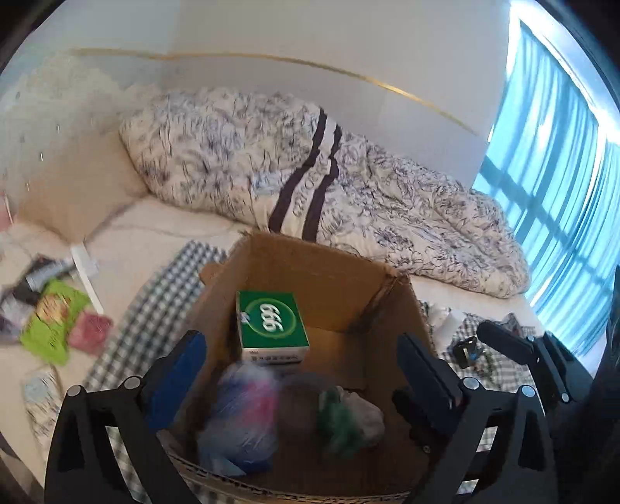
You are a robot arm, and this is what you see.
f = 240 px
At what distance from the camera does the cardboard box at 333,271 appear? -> 314 millimetres
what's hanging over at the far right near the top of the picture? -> it's a bright blue curtain with light coming through it.
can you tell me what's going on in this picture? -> black gripper arms are in front of an open cardboard box holding a green box and some blurry items, on a bed with a checkered cloth, a patterned blanket and some clutter.
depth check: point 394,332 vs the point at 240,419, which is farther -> point 394,332
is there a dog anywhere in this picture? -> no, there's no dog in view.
